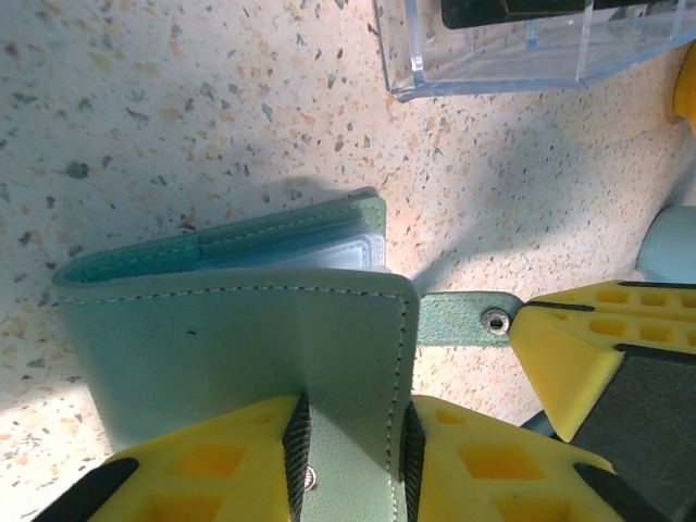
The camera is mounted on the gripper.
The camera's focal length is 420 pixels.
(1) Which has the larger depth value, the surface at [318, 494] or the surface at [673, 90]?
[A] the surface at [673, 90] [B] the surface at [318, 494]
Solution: [A]
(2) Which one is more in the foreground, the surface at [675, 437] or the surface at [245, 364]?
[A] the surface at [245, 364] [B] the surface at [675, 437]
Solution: [A]
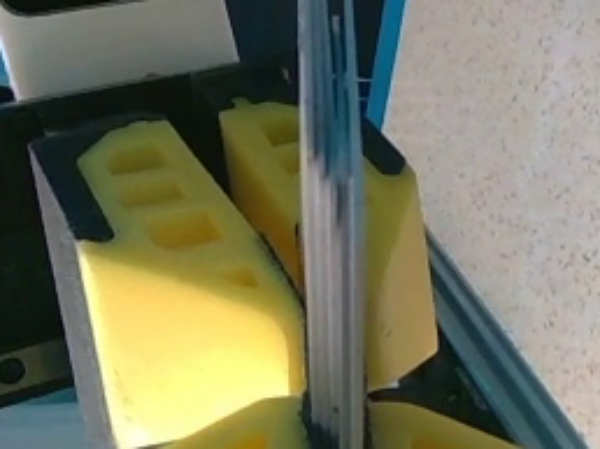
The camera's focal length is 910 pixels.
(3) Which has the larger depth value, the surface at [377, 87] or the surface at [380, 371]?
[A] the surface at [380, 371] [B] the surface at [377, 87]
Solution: [B]
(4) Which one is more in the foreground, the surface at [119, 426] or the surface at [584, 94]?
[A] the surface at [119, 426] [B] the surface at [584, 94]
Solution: [A]
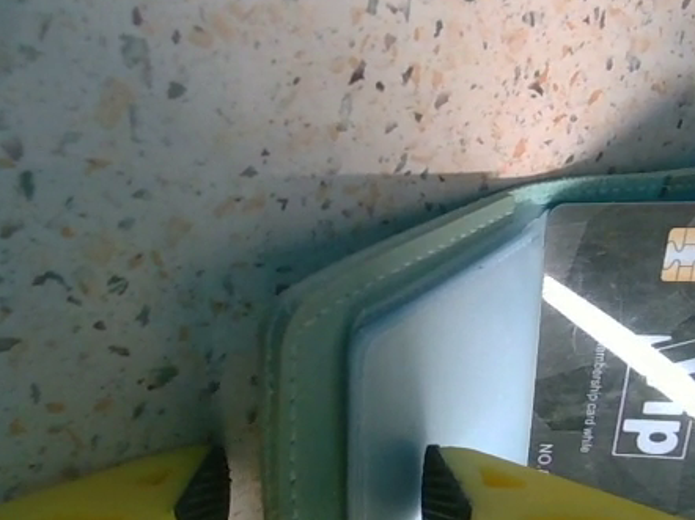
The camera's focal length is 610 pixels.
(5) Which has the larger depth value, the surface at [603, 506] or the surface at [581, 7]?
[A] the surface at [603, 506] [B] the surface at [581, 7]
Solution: [B]
